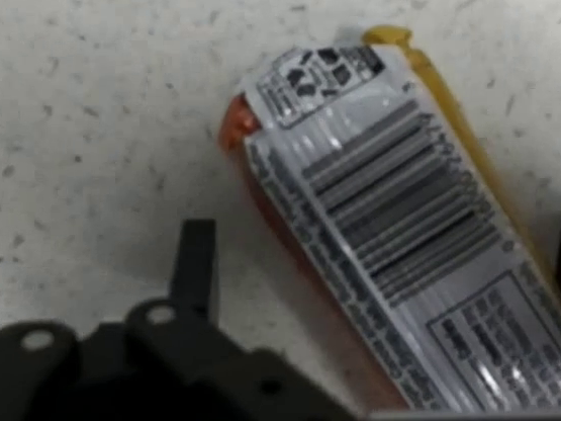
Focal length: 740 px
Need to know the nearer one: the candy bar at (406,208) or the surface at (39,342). The surface at (39,342).
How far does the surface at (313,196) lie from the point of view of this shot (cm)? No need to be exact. About 15 cm.
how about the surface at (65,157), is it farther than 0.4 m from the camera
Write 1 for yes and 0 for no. 0
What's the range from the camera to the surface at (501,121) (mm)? About 160 mm.
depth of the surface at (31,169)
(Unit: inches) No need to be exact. About 6 in.
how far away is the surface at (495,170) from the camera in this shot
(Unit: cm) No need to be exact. About 16 cm.
